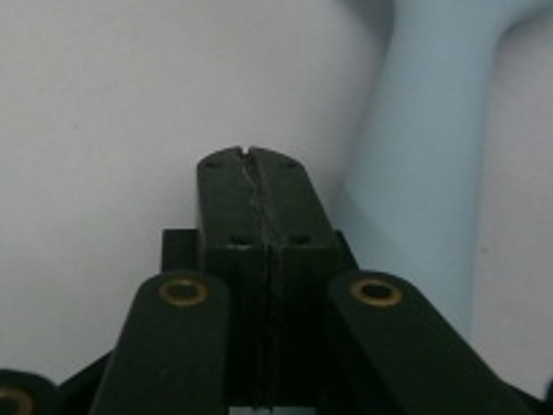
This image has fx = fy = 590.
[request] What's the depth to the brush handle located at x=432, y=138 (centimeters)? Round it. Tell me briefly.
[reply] The camera sees the brush handle located at x=432, y=138 at a depth of 10 centimeters.
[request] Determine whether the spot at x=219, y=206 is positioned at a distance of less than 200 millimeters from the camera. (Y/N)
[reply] Y
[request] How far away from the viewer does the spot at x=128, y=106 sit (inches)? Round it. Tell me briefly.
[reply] The distance between the lens and the spot at x=128, y=106 is 5 inches.
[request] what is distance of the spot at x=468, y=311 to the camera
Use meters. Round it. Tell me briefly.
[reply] The estimated depth of the spot at x=468, y=311 from the camera is 0.10 meters.
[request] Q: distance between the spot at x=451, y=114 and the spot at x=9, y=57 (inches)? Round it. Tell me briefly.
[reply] Between the spot at x=451, y=114 and the spot at x=9, y=57, the distance is 4 inches.
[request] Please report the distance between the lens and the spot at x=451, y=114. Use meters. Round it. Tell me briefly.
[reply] Looking through the camera, the spot at x=451, y=114 is about 0.10 meters away.
